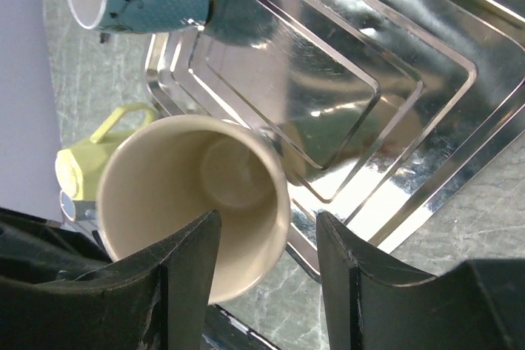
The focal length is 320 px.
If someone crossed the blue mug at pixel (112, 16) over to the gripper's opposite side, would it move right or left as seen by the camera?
Right
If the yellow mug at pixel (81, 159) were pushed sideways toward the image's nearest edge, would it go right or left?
Left
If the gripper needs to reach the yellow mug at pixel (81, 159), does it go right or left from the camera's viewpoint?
Left
